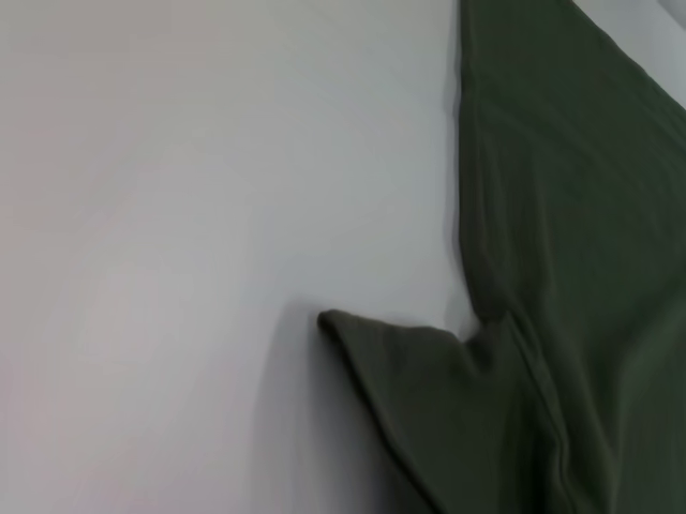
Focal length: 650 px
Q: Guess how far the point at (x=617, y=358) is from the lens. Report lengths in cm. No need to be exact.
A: 32 centimetres
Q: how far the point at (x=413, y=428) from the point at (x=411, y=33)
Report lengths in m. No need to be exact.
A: 0.25 metres
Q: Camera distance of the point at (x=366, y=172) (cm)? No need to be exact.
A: 29 centimetres
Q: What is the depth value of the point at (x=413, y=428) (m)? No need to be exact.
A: 0.23 metres
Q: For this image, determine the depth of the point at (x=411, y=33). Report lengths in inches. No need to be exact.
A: 15 inches
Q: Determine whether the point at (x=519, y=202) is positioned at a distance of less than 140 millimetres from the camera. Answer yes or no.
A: No
